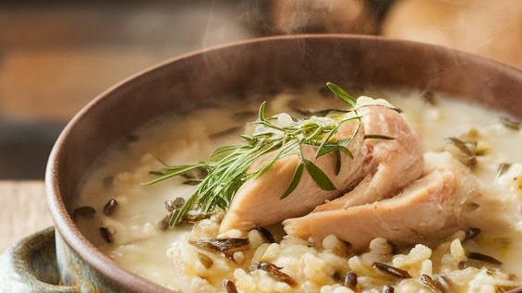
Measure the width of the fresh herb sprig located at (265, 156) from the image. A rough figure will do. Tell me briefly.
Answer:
Approximately 3 cm.
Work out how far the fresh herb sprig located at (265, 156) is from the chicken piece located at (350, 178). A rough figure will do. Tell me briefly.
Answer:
Best guess: 3 cm.
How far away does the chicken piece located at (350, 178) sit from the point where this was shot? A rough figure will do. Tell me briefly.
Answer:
Around 58 cm.
